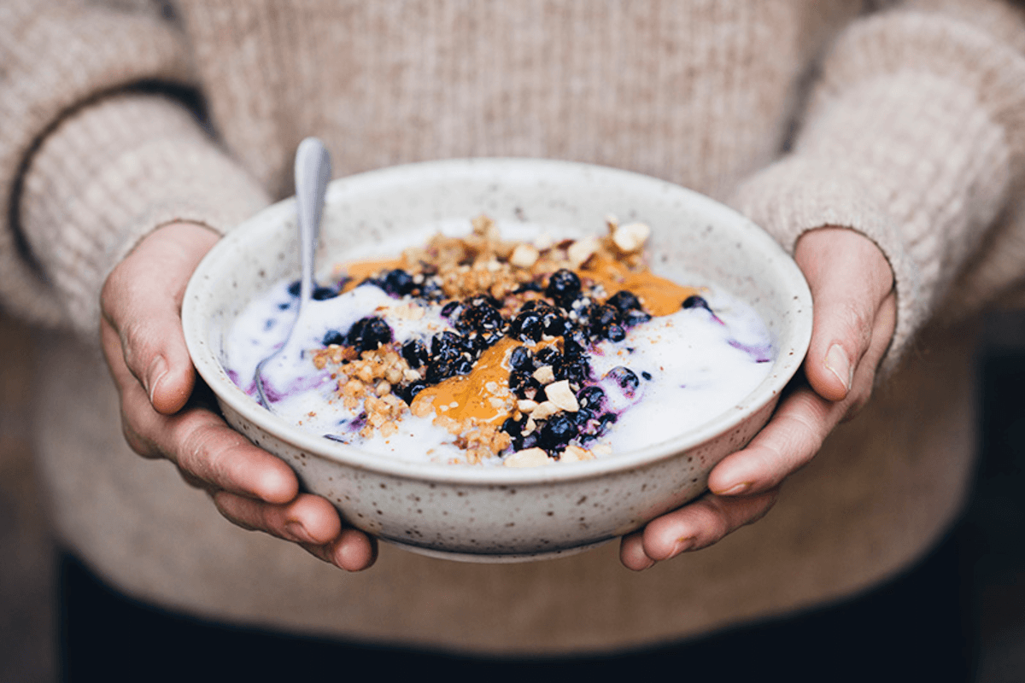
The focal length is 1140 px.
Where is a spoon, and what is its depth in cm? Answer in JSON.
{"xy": [308, 234], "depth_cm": 38.6}
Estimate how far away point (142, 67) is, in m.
0.472
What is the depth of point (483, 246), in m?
0.398
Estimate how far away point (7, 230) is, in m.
0.468
